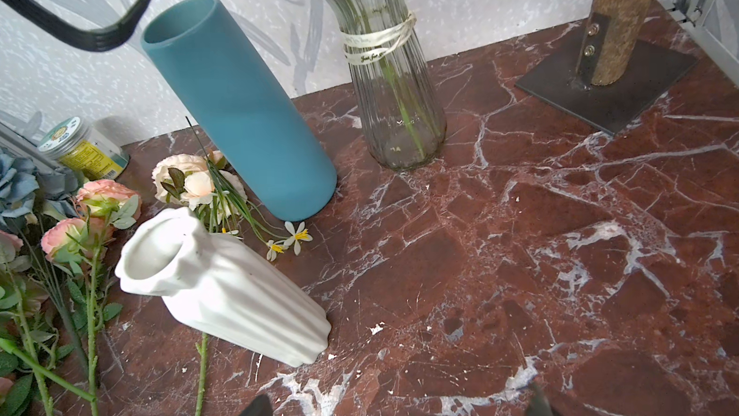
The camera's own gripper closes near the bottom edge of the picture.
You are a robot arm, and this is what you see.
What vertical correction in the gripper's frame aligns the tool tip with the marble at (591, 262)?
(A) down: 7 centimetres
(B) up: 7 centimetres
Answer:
A
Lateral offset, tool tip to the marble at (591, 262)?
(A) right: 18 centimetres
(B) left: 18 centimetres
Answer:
A
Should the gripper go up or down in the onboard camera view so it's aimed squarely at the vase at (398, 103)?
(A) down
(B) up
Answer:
B
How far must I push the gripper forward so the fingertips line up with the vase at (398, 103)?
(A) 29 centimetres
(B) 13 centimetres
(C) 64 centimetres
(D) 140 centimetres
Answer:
A
